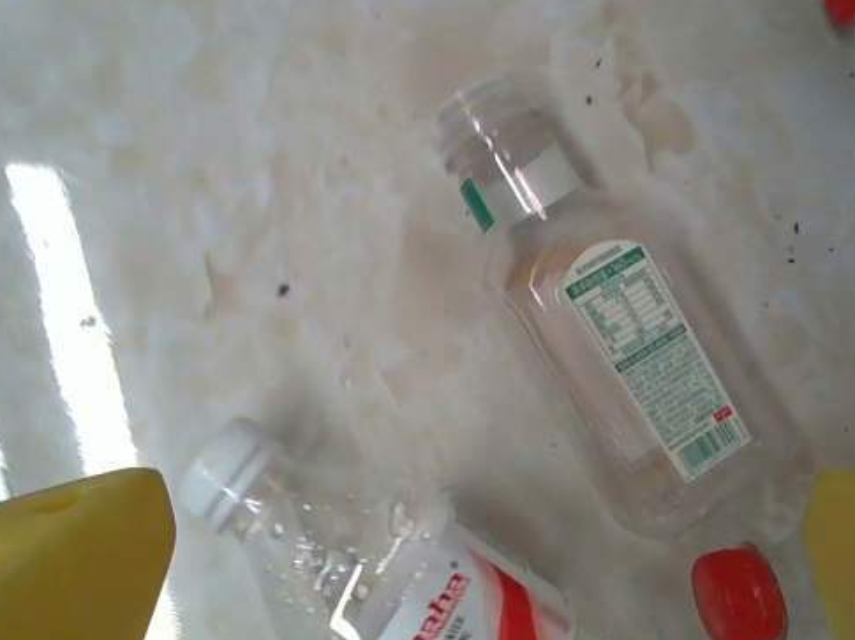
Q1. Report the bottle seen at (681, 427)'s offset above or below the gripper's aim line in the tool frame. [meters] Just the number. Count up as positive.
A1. -0.072

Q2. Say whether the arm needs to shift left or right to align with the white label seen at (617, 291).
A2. right

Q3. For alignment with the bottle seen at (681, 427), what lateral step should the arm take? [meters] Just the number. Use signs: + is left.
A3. -0.060

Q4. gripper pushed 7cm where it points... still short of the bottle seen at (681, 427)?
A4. Yes

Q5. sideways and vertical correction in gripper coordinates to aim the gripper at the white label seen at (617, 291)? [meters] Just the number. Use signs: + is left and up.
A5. -0.041, -0.037

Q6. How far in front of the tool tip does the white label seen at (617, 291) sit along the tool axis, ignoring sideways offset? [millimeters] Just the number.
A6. 122

